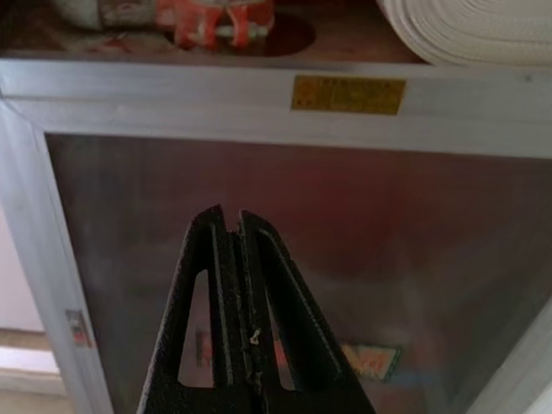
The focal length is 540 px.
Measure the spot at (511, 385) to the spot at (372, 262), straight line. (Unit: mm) 331 mm
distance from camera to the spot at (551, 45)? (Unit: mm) 501 mm
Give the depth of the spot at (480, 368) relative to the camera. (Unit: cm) 79 cm
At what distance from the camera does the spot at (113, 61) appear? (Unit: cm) 47 cm
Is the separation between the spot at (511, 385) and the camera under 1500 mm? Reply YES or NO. YES
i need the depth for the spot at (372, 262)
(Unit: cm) 64 cm
